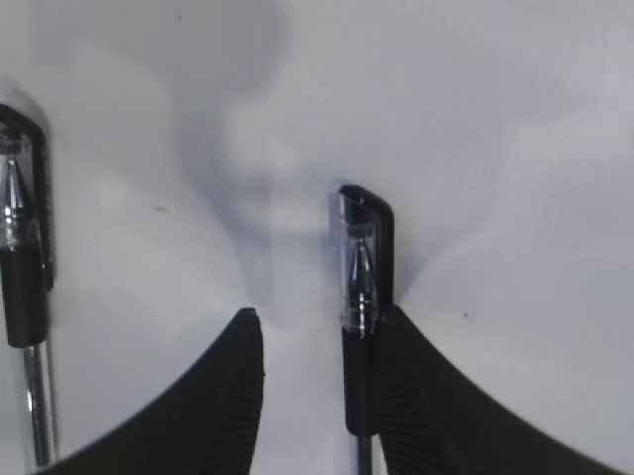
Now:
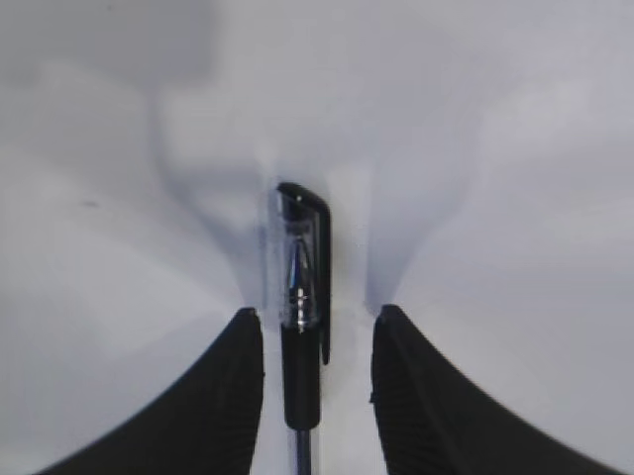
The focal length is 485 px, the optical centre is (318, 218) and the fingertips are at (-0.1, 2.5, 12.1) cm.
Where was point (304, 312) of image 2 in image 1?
[365, 317]
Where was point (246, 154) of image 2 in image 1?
[307, 158]
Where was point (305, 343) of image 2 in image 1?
[366, 348]
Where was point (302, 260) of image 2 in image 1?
[364, 264]
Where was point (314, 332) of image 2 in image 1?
[375, 337]
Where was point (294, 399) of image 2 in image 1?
[356, 405]
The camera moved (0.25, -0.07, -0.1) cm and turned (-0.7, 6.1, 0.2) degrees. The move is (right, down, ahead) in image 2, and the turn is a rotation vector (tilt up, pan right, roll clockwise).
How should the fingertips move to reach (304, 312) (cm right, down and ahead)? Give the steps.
Match in image 1: (365, 317)
Lens distortion: small
With the camera's turn undone = (365, 317) rotated by (0.7, -6.1, -0.2) degrees = (313, 310)
Shift in x = 313 − 304 = 9 px, too small to triangulate
Depth ≈ 12.5 cm
Right of the camera = (x − centre x) × depth / focal length = (304 − 318) × 12.5 / 485 = -0.4 cm
Down from the camera = (y − centre y) × depth / focal length = (312 − 218) × 12.5 / 485 = 2.4 cm
From the fingertips = (right, down, depth) − fingertips = (-0.4, 2.4, 12.5) − (-0.1, 2.5, 12.1) = (-0.3, -0.1, 0.4) cm
Is that point where the fingertips would close? yes
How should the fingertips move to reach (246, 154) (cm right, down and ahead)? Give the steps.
Match in image 1: (307, 158)
Lens distortion: small
With the camera's turn undone = (307, 158) rotated by (0.7, -6.1, -0.2) degrees = (255, 152)
Shift in x = 255 − 246 = 9 px, too small to triangulate
Depth ≈ 12.0 cm
Right of the camera = (x − centre x) × depth / focal length = (246 − 318) × 12.0 / 485 = -1.8 cm
Down from the camera = (y − centre y) × depth / focal length = (154 − 218) × 12.0 / 485 = -1.6 cm
From the fingertips = (right, down, depth) − fingertips = (-1.8, -1.6, 12.0) − (-0.1, 2.5, 12.1) = (-1.7, -4.1, -0.1) cm
Is that point where the fingertips would close? no
